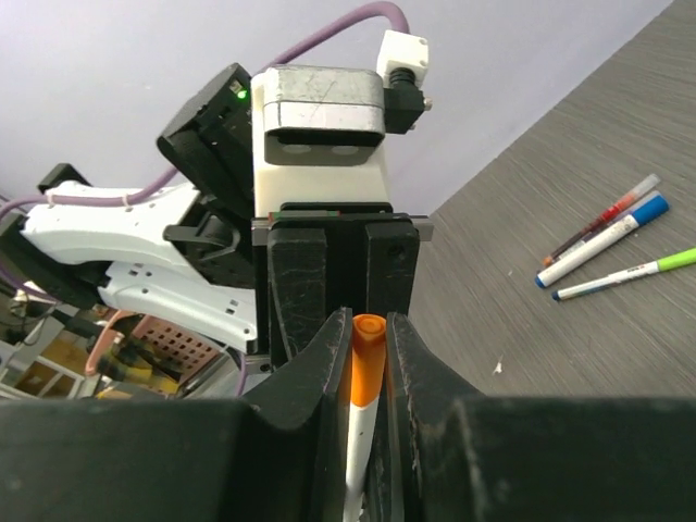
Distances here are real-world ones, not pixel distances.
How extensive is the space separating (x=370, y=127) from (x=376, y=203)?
0.052 meters

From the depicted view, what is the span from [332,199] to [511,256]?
399 mm

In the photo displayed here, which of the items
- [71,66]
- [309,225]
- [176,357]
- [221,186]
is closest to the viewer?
[309,225]

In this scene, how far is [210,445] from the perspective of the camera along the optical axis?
35mm

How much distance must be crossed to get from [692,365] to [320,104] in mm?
351

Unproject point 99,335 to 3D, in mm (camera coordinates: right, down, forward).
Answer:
(-500, 151, 976)

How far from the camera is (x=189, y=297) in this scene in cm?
48.3

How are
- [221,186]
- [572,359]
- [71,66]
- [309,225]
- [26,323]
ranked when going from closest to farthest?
[309,225], [221,186], [572,359], [71,66], [26,323]

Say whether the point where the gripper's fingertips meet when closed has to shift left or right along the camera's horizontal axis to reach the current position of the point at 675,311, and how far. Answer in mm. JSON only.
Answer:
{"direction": "right", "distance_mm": 266}

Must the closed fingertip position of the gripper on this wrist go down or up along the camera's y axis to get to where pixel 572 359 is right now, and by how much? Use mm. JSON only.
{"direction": "down", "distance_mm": 70}

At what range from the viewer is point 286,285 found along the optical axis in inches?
7.38

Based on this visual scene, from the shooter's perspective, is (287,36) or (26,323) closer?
(287,36)

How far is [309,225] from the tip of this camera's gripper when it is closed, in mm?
59

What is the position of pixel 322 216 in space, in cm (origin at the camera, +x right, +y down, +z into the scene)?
(-1.0, -1.8, 19.4)

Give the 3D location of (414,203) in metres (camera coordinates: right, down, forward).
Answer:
(0.114, -0.096, 0.786)

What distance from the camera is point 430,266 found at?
65.2 centimetres

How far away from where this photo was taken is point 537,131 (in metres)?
0.659

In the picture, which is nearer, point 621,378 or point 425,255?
point 621,378

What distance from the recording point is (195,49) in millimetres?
631

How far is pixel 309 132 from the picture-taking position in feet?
0.528

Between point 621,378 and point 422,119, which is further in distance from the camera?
point 422,119

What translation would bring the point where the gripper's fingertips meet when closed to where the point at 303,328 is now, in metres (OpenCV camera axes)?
(-0.024, 0.008, 0.042)

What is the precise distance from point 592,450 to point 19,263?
20.25 inches

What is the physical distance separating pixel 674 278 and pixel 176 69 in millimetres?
631

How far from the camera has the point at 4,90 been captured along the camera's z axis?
24.89 inches

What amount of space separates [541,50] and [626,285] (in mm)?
430

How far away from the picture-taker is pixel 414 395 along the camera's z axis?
0.262ft
